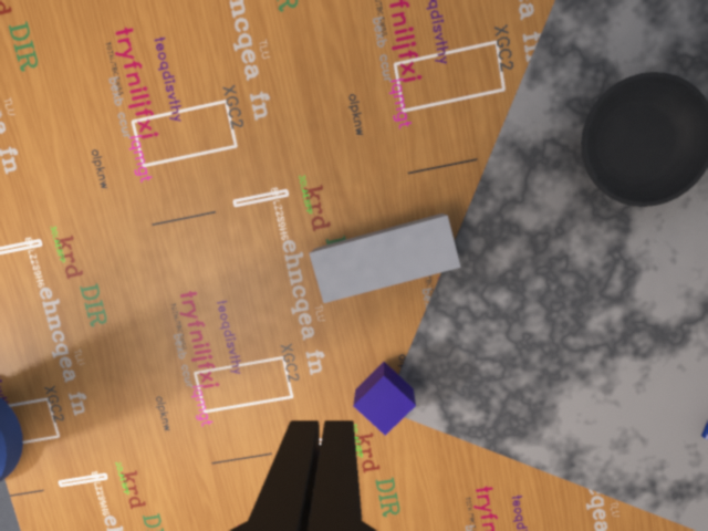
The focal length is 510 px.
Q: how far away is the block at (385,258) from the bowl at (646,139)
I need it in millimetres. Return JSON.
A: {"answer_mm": 195}
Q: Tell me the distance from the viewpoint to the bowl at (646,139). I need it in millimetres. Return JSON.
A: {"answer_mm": 347}
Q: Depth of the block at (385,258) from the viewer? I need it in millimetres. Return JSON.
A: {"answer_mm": 342}
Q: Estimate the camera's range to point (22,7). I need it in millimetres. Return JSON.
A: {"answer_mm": 362}
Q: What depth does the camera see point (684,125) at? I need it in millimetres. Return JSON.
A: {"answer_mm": 342}
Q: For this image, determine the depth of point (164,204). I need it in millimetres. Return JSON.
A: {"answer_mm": 377}
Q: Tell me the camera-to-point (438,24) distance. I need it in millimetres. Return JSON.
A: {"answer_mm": 349}
